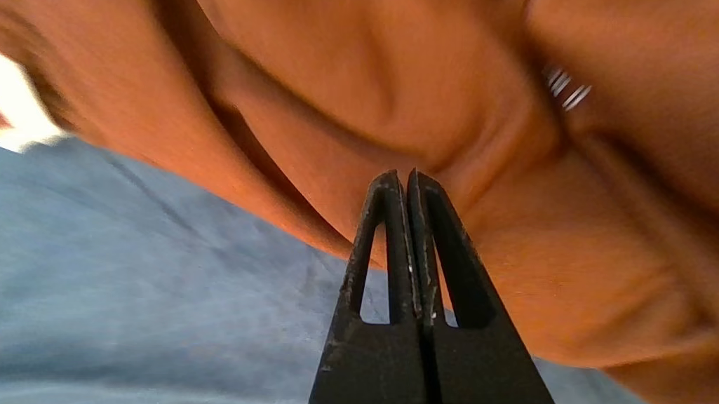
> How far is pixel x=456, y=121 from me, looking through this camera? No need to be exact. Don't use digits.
one hundred forty-three millimetres
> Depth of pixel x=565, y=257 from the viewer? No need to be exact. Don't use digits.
one hundred forty-seven millimetres
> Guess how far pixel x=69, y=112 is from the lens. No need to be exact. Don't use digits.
one hundred forty-eight millimetres
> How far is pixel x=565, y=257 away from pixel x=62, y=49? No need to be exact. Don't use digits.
one hundred seventy-four millimetres
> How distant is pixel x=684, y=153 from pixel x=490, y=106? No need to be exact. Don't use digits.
fifty-eight millimetres
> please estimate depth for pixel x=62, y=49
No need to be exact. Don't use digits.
one hundred forty millimetres
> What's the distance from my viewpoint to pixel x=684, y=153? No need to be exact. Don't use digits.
one hundred thirty-one millimetres
